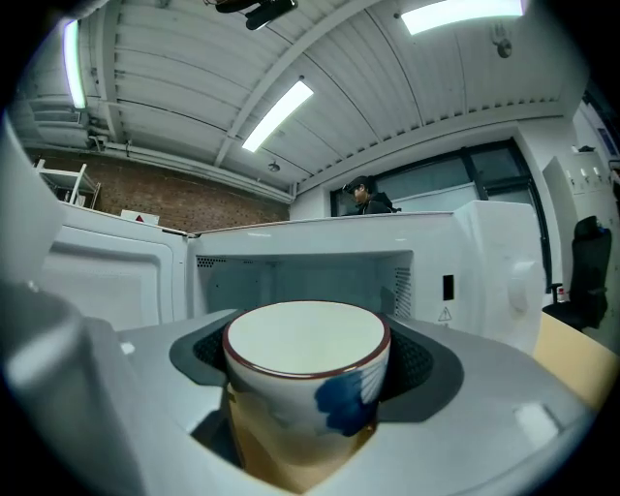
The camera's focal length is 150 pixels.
<question>Pixel (222, 159) or pixel (342, 194): which one is farther away from the camera?</question>
<answer>pixel (342, 194)</answer>
<question>In this picture, how far from the camera is pixel (194, 182)? In metres, please.</question>
<answer>2.12</answer>
<question>What distance is pixel (394, 188) from the camera at? In metres, please.</question>
<answer>2.25</answer>
